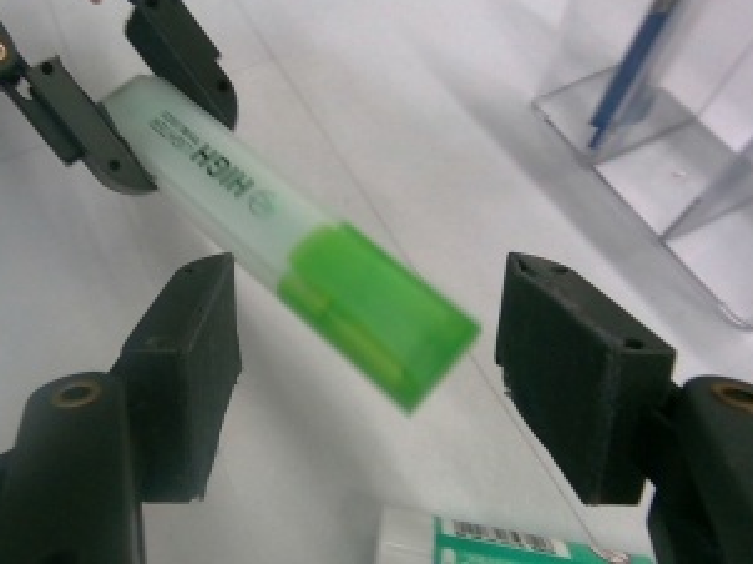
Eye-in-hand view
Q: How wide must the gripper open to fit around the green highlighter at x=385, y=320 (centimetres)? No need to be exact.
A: 2 cm.
